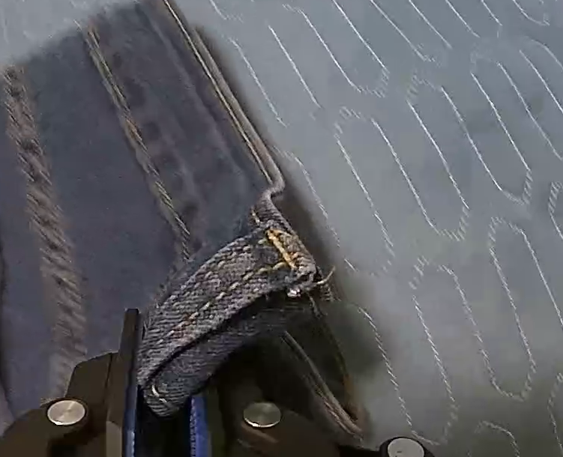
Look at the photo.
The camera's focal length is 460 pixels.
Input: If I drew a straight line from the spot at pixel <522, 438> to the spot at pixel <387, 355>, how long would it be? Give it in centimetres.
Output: about 6 cm
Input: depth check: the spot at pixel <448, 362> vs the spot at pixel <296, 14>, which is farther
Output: the spot at pixel <296, 14>
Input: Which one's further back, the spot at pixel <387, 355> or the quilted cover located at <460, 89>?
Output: the quilted cover located at <460, 89>
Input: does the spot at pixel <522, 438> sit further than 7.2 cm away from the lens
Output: yes
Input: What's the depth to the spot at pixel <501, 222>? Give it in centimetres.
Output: about 16 cm
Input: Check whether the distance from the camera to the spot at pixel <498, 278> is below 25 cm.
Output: yes
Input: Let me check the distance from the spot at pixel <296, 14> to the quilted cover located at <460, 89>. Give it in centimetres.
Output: about 8 cm
